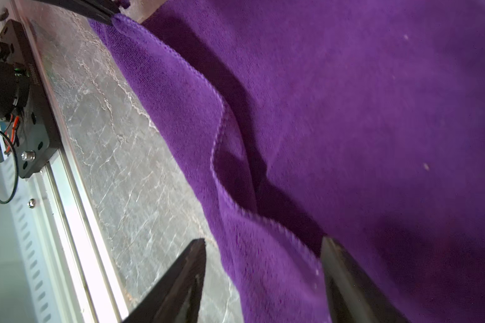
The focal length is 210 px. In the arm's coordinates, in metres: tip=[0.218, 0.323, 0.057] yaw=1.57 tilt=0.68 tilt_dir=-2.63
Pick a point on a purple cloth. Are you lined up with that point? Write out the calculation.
Purple cloth: pixel (353, 101)
Where the gripper would land if lowered straight down: (288, 224)
Offset right in the picture ≈ 0.041 m
Offset up in the picture ≈ 0.071 m
Picture right, in the arm's axes = (cos(yaw), sin(yaw)) = (cos(1.57), sin(1.57)) = (0.001, 1.000)
Picture up, in the arm's axes = (-sin(yaw), cos(yaw)) = (-1.000, 0.001)
Move = offset right * picture right + offset up * picture up = 0.041 * (0.001, 1.000) + 0.071 * (-1.000, 0.001) = (-0.071, 0.041) m
Target = tip + move = (0.218, 0.323) + (-0.071, 0.041) = (0.147, 0.364) m
Distance to move = sqrt((-0.071)^2 + 0.041^2) = 0.082 m
Lined up (within 0.02 m)? 0.082 >= 0.02, so no
